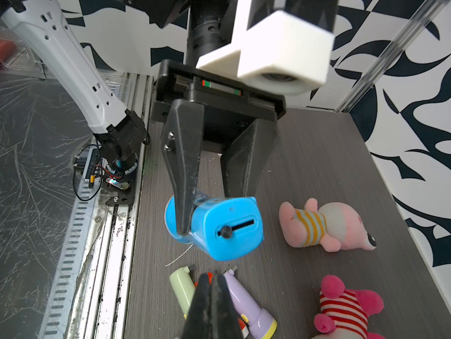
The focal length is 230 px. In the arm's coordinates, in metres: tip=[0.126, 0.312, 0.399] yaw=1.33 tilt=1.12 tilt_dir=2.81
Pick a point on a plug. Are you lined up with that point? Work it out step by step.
Plug: pixel (224, 230)
Where the gripper would land if lowered vertically: (176, 326)
Gap right in the image ~ 0.006 m
Gap up in the image ~ 0.027 m
Image right, in the arm's axes = (cos(yaw), sin(yaw)) = (cos(1.33), sin(1.33)) = (0.238, 0.971)
Image up, in the arm's axes = (-sin(yaw), cos(yaw)) = (-0.971, 0.238)
Move = gap right * image right + gap up * image up = 0.006 * (0.238, 0.971) + 0.027 * (-0.971, 0.238) = (-0.025, 0.012) m
New position = tip + move = (0.126, 0.312) + (-0.025, 0.012) = (0.101, 0.324) m
Distance to move = sqrt((-0.025)**2 + 0.012**2) = 0.028 m
Lined up (within 0.02 m)? 0.028 >= 0.02, so no
